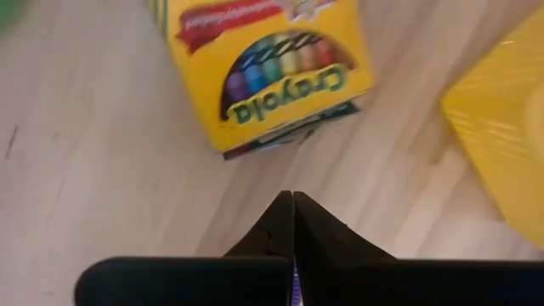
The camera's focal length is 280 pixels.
(1) depth check: the box at (268, 72) vs the yellow bin at (502, 145), which is farther
Solution: the yellow bin
(2) Identify the one closer to the camera: point (135, 201) or point (164, 24).
Solution: point (164, 24)
(3) Which one's nearer, point (136, 16) or point (376, 26)?
Solution: point (136, 16)
(4) If you measured straight from the box at (268, 72) to the yellow bin at (502, 145) with a ruler, what would you get?
Solution: 11.8 cm
(5) What's the z-distance of point (153, 174) from the camera?
Solution: 13.0 cm
